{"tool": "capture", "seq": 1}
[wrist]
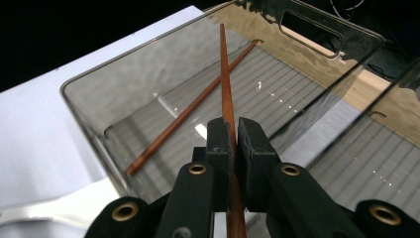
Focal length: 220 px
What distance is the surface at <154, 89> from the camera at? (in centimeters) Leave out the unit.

25.8

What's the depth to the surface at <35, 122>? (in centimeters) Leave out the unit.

25.9

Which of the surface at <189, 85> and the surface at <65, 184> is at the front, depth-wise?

surface at <65, 184>

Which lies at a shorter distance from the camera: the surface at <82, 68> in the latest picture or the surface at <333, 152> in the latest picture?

surface at <333, 152> in the latest picture

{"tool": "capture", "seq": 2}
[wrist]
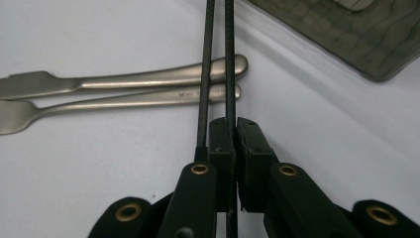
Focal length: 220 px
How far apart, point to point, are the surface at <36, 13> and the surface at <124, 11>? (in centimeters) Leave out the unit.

7.5

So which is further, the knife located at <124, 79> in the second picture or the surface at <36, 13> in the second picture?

surface at <36, 13> in the second picture

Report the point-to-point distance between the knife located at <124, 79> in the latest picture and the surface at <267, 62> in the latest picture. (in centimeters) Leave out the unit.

9.5

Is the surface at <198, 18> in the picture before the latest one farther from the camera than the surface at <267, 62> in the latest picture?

yes

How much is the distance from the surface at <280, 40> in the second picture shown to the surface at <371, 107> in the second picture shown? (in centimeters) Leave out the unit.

7.1

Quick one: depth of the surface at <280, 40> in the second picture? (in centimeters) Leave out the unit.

15.0

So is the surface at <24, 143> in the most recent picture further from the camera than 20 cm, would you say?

no

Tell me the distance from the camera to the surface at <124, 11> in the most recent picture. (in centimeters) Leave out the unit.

17.1

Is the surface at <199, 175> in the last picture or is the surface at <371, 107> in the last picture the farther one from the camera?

surface at <371, 107> in the last picture

